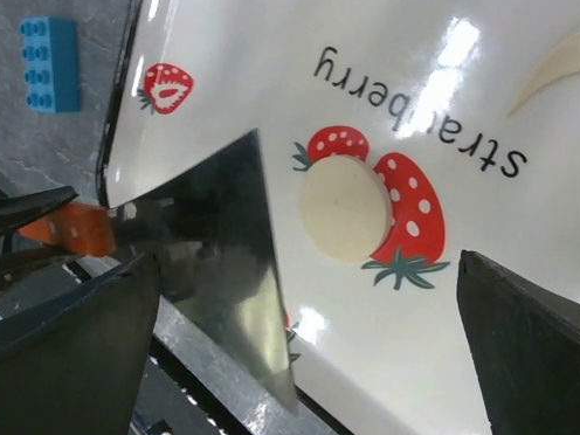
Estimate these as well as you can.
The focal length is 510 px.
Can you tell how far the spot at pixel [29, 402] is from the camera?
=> 3.3 inches
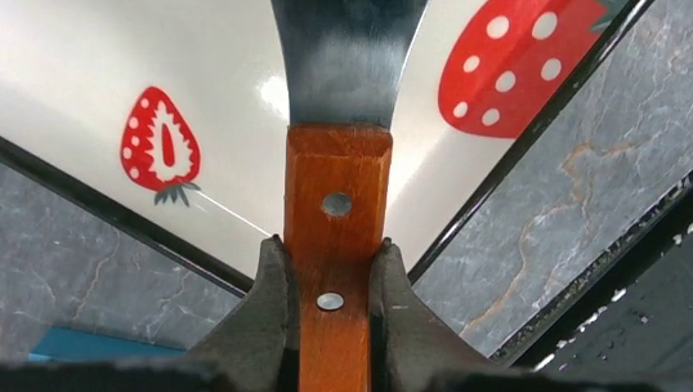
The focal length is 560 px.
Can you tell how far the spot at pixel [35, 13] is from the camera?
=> 7.6 inches
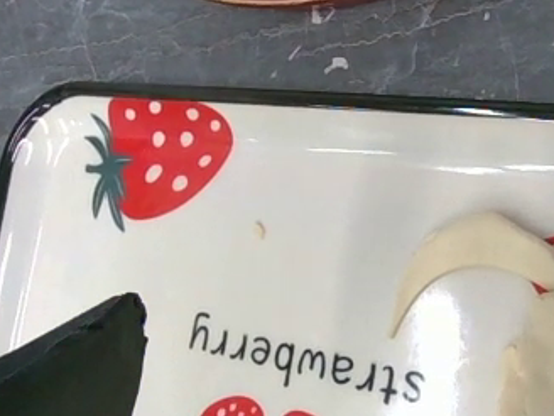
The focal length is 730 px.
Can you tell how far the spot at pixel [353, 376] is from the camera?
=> 10.8 inches
